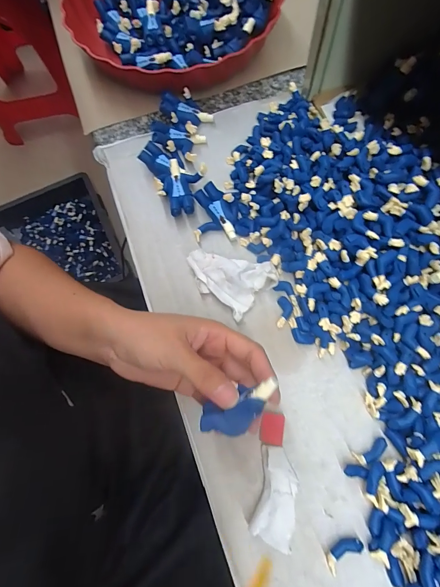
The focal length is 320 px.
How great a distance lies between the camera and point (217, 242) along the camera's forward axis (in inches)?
12.54

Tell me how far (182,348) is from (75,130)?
132.7cm

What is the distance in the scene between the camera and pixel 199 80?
0.34 m

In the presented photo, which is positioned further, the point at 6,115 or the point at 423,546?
the point at 6,115

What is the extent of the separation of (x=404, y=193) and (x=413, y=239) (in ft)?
0.12

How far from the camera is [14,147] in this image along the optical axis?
1287 mm

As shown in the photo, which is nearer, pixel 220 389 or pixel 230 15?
pixel 220 389

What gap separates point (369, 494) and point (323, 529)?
0.140ft

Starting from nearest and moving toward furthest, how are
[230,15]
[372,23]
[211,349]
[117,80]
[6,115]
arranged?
[211,349], [372,23], [230,15], [117,80], [6,115]

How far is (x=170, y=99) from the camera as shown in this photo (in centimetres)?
33.7

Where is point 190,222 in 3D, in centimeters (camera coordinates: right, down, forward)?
(-2.8, -7.2, 32.3)

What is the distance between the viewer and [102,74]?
369 millimetres

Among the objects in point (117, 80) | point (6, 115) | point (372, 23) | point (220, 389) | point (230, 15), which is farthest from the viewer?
point (6, 115)

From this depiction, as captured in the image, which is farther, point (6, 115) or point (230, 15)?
point (6, 115)

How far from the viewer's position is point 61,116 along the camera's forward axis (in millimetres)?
1202

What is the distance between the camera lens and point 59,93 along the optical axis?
3.741 feet

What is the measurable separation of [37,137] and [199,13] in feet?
3.85

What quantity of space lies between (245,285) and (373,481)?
17.8 cm

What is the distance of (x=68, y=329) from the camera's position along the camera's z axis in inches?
10.64

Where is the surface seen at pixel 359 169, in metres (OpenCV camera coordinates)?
(0.122, -0.107, 0.271)

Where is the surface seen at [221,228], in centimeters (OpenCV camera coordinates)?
(0.3, -6.4, 31.7)

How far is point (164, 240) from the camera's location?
319 millimetres

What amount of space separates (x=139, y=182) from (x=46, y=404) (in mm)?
227
